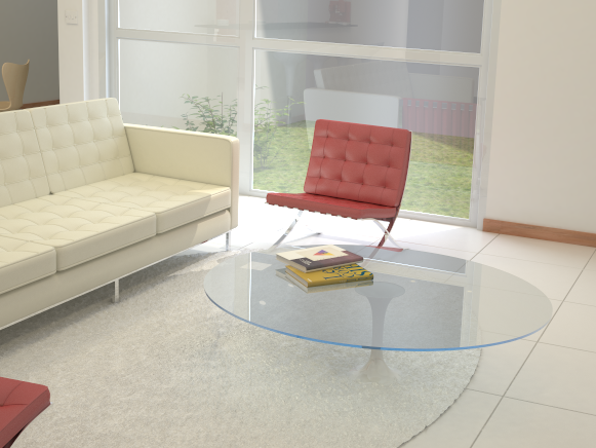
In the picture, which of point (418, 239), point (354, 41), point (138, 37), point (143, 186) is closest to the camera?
point (143, 186)

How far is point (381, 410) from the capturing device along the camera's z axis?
372 cm

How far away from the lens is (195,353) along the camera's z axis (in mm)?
4246

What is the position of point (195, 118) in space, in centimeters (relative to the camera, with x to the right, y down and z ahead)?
(-84, -87, 755)

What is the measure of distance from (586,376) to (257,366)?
149cm

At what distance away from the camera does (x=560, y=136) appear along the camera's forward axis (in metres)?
6.16

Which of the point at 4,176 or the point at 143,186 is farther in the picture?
the point at 143,186

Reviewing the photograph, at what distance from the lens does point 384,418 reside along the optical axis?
3639 mm

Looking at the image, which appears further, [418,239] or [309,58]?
[309,58]

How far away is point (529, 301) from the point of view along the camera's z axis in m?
3.85

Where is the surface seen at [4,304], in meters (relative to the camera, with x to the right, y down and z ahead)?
(-1.27, 0.35, 4.12)

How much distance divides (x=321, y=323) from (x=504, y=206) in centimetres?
325

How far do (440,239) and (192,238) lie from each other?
72.6 inches

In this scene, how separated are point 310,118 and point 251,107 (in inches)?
20.4

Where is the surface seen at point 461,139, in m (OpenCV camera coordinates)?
(1.19, -0.62, 6.55)

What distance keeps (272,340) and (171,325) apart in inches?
20.7

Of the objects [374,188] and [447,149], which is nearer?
[374,188]

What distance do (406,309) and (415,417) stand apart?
1.41ft

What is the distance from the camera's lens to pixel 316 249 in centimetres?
436

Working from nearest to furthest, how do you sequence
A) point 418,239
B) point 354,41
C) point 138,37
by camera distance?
1. point 418,239
2. point 354,41
3. point 138,37

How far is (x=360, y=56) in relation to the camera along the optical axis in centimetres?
677

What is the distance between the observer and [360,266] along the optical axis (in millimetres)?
4192

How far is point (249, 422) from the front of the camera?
3.62 metres
